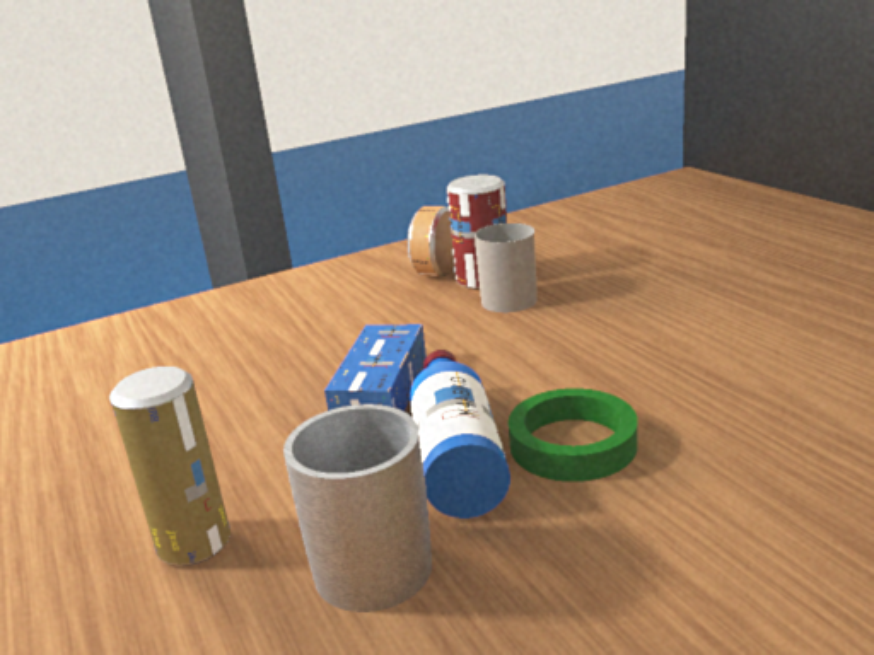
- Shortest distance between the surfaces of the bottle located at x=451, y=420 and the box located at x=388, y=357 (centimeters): 1.5
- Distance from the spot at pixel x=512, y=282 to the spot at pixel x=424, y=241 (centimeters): 14.0
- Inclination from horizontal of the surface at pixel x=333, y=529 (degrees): 89
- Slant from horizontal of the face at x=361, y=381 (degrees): 1
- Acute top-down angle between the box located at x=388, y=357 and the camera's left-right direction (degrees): 79
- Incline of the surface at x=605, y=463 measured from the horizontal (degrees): 90
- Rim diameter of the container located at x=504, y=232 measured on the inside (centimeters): 6.3
